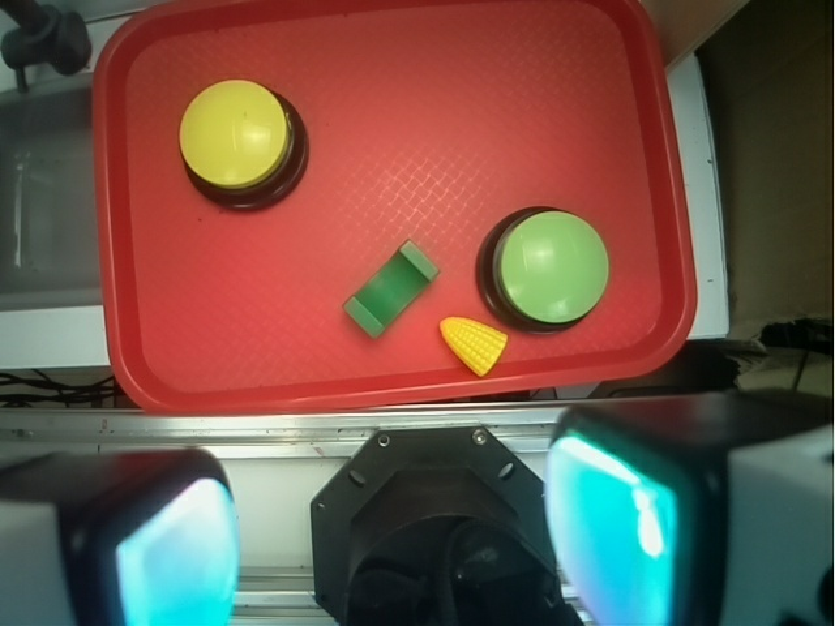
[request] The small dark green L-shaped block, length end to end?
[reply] Around 6.0 cm long.
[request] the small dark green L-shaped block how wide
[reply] Probably around 3.0 cm.
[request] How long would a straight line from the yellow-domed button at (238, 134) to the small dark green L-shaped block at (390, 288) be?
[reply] Around 13.7 cm.
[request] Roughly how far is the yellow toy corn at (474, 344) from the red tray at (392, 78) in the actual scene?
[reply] They're about 20.0 cm apart.
